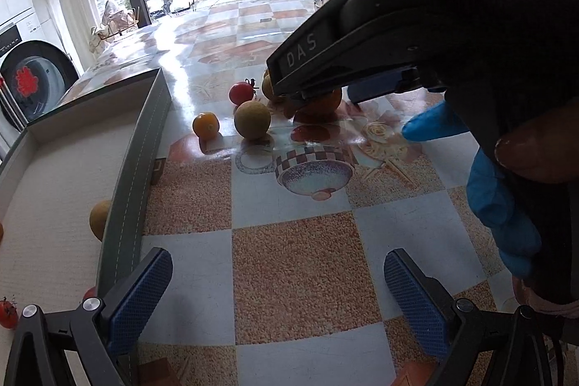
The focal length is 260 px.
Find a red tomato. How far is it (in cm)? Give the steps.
Location: (240, 92)
Edge pixels: (229, 98), (254, 86)
Size in the image = sqrt((254 - 229)^2 + (98 - 86)^2) = 28 px
Real size: about 2.3 cm
Distance = focal length * real size / size in the image = 260 * 2.3 / 28 = 21.4 cm
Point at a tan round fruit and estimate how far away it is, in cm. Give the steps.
Location: (252, 115)
Edge pixels: (246, 102), (258, 138)
Size in the image = sqrt((258 - 246)^2 + (138 - 102)^2) = 38 px
Real size: about 2.6 cm
Distance = focal length * real size / size in the image = 260 * 2.6 / 38 = 17.8 cm
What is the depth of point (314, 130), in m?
0.179
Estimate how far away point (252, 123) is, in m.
0.167
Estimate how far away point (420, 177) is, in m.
0.144
